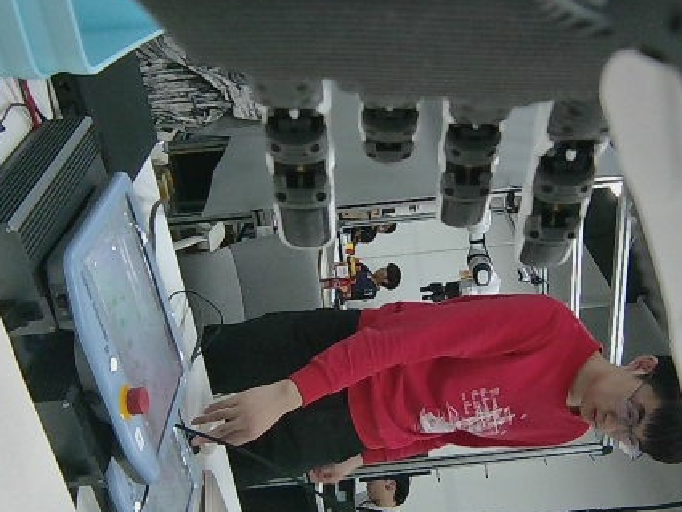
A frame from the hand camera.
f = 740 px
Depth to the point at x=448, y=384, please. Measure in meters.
1.547
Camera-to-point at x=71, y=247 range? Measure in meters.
0.710
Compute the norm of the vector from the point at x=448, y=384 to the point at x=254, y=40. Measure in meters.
1.509
